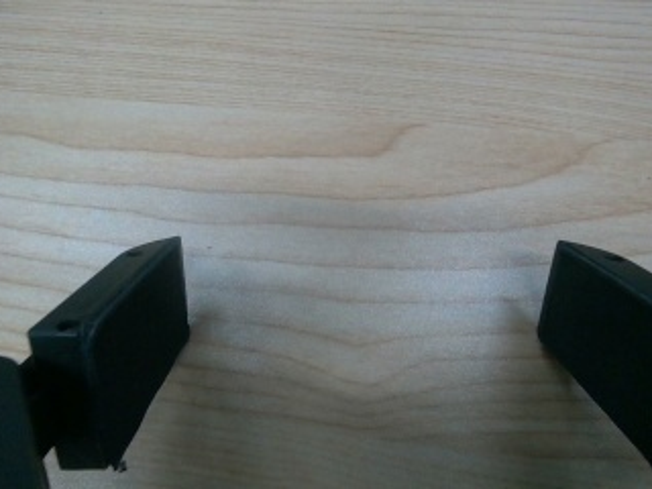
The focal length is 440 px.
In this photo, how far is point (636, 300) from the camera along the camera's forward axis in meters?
0.07

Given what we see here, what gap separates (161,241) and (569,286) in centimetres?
7.6

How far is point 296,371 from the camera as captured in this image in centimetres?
9.9

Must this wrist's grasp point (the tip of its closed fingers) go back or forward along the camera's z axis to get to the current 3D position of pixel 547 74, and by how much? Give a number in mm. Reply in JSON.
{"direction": "forward", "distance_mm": 27}

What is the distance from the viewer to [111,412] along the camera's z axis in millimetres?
63

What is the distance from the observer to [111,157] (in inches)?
4.92

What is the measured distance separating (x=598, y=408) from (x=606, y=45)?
0.12 metres

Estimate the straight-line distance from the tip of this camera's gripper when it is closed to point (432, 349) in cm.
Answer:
2.7

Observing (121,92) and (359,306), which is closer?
(359,306)

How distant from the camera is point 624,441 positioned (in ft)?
0.31

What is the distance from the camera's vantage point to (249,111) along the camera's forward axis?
0.434ft

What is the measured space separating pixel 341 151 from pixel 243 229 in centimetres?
3.6

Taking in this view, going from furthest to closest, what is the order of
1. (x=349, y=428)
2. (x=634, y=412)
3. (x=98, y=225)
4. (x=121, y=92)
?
(x=121, y=92)
(x=98, y=225)
(x=349, y=428)
(x=634, y=412)

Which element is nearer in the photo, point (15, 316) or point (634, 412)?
point (634, 412)

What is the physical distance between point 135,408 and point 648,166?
5.52 inches

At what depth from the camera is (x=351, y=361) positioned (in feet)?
0.33

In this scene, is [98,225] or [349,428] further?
[98,225]

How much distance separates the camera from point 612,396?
7.3 cm

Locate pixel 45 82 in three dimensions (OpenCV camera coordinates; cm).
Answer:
(-8.9, -5.2, 13.8)

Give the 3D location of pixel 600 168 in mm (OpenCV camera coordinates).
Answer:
(76, -21, 123)

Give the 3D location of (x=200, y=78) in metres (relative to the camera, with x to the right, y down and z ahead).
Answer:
(-0.040, -0.052, 0.139)

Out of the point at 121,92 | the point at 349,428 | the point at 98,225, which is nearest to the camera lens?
the point at 349,428

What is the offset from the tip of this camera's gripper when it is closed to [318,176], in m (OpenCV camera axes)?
(-0.009, -0.025, 0.009)

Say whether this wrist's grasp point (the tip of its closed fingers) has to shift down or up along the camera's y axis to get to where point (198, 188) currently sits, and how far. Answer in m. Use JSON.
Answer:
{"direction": "up", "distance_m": 0.022}

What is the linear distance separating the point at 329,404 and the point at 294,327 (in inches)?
0.75

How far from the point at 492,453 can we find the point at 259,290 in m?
0.06

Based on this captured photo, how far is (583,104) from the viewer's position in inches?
5.26
